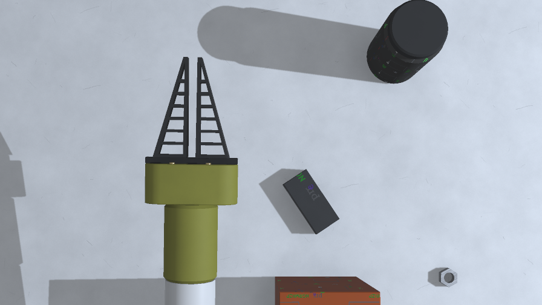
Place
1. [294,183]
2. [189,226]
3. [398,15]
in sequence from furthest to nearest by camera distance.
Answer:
[294,183], [398,15], [189,226]

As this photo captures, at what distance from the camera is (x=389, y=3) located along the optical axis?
2.787 ft

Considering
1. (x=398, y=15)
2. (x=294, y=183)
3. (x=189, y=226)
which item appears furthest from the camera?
(x=294, y=183)

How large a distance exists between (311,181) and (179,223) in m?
0.219

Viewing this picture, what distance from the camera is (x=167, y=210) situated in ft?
2.113

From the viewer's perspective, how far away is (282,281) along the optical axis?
763mm

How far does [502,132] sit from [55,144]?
1.773 ft

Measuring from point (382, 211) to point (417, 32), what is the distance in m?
0.230

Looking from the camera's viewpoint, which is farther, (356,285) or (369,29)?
(369,29)

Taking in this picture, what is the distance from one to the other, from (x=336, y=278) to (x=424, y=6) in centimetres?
32.0

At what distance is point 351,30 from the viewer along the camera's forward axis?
846 millimetres

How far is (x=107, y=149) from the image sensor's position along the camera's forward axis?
2.713 ft

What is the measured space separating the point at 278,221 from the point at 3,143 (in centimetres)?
34.2

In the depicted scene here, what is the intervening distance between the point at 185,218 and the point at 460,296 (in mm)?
373

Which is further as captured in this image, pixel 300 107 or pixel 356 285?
pixel 300 107

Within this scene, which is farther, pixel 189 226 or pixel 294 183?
pixel 294 183

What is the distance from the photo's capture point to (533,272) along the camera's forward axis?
0.824 meters

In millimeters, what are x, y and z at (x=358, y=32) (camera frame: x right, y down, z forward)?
(107, -147, 846)

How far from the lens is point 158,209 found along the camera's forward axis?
822mm

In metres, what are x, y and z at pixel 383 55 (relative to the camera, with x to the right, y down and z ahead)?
(0.123, -0.106, 0.755)

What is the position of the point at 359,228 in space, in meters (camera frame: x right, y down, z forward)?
(0.105, 0.091, 0.825)

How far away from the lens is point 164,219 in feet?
2.135

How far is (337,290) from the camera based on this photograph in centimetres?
67.4
